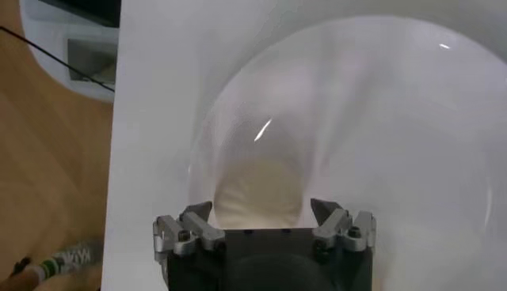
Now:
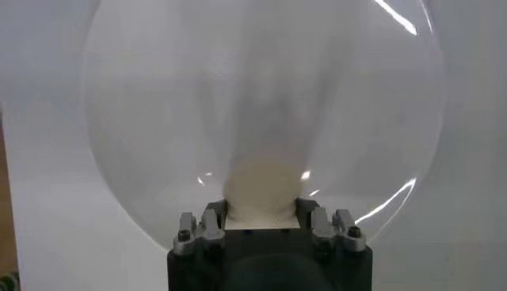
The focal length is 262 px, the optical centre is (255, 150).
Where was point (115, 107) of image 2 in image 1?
[213, 182]
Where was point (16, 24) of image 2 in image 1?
[137, 92]
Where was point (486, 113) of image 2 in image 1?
out of view
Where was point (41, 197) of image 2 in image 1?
[130, 246]
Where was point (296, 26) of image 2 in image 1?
[398, 128]
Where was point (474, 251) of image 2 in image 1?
out of view
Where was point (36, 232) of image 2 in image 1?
[119, 276]
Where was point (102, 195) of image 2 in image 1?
hidden
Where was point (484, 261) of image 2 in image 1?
out of view
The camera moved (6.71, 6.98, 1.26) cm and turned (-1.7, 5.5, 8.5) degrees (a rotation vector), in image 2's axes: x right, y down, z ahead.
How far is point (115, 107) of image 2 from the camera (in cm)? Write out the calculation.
Same point in image 1: (213, 182)
Lens distortion: small
Without the rotation = (213, 182) rotated by (1.7, -5.5, -8.5) degrees = (192, 183)
Parallax in x = 192 - 115 = 77 px
Pixels from centre = 192 - 255 = -63 px
Depth = (focal length * move right - pixels from centre * move ahead) / parallax = (262 * 6.71 - (-63) * 1.26) / 77 = (1758.02 - (-79.38)) / 77 = 1837.4 / 77 = 23.9 cm
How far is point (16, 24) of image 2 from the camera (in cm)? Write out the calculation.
Same point in image 1: (137, 92)
Lens distortion: small
Without the rotation = (137, 92) rotated by (1.7, -5.5, -8.5) degrees = (96, 102)
Parallax in x = 96 - 16 = 80 px
Pixels from centre = 96 - 255 = -159 px
Depth = (focal length * move right - pixels from centre * move ahead) / parallax = (262 * 6.71 - (-159) * 1.26) / 80 = (1758.02 - (-200.34)) / 80 = 1958.36 / 80 = 24.5 cm
